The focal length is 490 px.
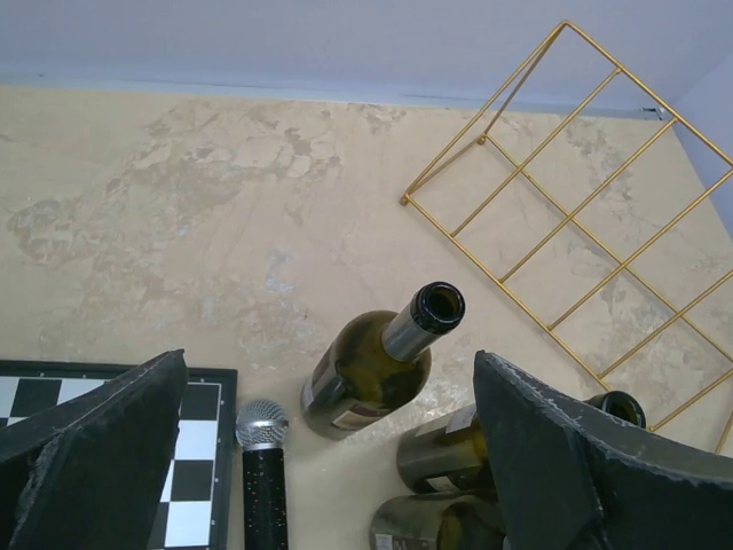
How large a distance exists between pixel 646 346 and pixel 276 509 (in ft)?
1.745

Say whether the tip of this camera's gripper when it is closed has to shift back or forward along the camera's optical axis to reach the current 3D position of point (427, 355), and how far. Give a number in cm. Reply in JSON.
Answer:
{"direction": "forward", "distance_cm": 21.4}

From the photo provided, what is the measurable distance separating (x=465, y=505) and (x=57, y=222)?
496mm

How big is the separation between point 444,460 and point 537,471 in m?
0.327

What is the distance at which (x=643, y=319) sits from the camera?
27.27 inches

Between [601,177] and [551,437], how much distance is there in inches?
31.74

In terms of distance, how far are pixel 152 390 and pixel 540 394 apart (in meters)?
0.091

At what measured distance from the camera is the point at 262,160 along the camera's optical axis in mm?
633

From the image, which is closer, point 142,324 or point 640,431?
point 640,431

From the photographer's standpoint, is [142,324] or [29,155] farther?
[29,155]

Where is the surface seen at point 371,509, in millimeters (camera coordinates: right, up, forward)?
(5, -235, 490)

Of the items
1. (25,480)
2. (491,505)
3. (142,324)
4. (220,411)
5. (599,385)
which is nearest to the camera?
(25,480)

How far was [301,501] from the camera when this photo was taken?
475mm

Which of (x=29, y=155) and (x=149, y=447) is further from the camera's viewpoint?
(x=29, y=155)

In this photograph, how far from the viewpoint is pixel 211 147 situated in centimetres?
62.1

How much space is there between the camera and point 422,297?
27.1cm

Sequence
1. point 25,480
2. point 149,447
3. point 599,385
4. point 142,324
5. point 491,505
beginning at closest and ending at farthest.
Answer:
point 25,480 → point 149,447 → point 491,505 → point 142,324 → point 599,385

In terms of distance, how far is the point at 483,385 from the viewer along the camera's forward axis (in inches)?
5.47

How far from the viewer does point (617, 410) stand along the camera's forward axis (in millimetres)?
275

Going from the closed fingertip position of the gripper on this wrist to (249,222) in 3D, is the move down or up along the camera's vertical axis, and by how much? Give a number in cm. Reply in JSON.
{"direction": "up", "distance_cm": 8.8}

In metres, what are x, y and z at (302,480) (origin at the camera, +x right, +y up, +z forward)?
(-0.063, -0.204, 0.484)

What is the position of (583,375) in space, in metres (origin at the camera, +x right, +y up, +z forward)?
(0.275, -0.127, 0.626)

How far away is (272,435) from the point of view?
1.482ft

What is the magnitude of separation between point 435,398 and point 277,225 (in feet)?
0.909

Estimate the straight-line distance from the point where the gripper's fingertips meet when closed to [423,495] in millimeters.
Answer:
314

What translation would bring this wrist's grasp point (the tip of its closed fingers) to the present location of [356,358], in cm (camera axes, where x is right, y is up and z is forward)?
(0.4, -3.3, 19.7)

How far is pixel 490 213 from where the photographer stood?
2.294 feet
